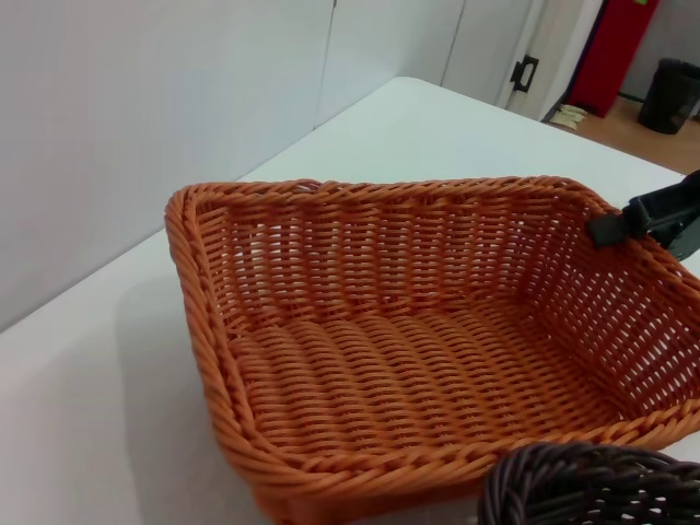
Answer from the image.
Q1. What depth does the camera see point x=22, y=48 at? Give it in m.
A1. ~0.322 m

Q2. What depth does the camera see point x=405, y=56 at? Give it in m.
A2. ~0.831 m

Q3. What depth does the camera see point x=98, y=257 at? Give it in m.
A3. ~0.447 m

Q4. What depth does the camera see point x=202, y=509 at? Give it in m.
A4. ~0.328 m

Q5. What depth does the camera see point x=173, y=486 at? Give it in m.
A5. ~0.337 m

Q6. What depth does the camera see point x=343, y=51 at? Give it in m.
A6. ~0.665 m

